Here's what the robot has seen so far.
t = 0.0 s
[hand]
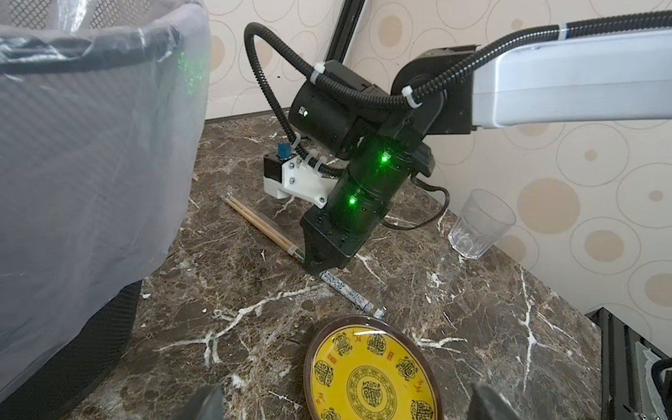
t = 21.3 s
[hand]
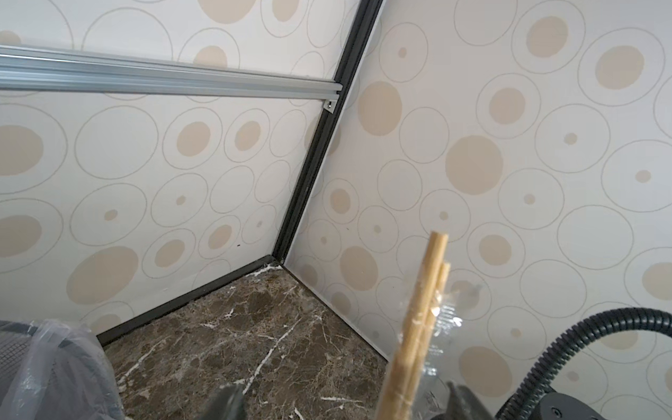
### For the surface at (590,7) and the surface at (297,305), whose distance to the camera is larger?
the surface at (297,305)

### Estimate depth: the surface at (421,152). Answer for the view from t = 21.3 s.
~28.2in

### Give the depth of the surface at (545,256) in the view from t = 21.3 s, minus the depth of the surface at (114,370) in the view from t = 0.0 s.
12.9in

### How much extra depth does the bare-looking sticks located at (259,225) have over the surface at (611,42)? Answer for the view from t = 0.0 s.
~10.0in

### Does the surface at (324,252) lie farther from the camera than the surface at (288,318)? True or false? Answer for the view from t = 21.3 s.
true

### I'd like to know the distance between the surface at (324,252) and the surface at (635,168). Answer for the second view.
~25.1in

